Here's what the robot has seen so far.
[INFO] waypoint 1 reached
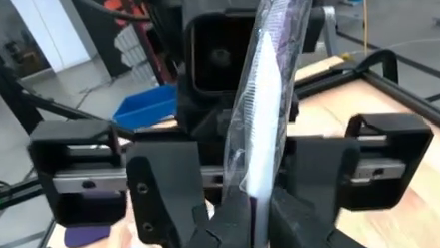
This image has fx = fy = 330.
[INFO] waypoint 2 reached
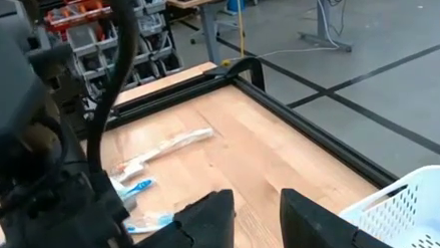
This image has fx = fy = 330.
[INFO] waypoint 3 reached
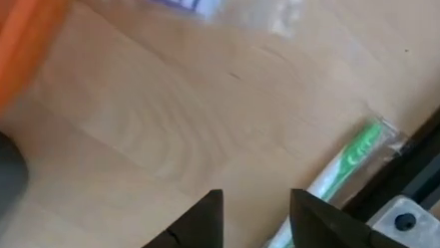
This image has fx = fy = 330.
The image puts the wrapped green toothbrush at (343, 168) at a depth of 16 cm.
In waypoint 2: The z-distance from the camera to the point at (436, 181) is 33 cm.
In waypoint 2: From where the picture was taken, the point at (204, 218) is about 8 cm away.
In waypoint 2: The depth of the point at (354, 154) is 47 cm.
